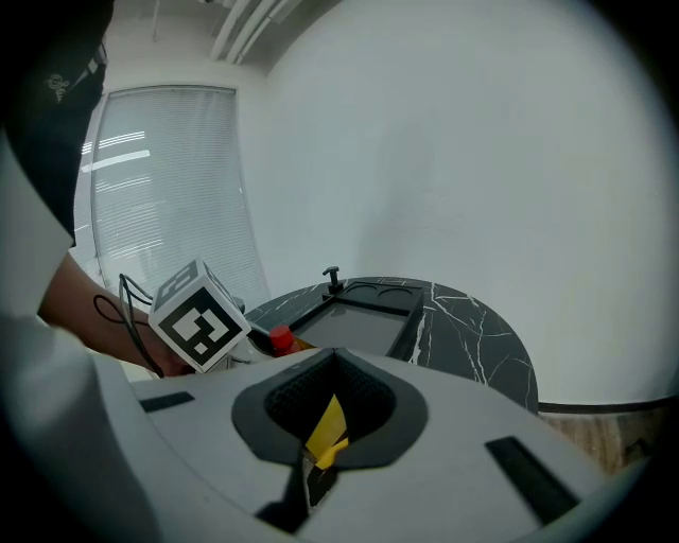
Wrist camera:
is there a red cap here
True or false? true
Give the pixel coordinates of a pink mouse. I don't see a pink mouse.
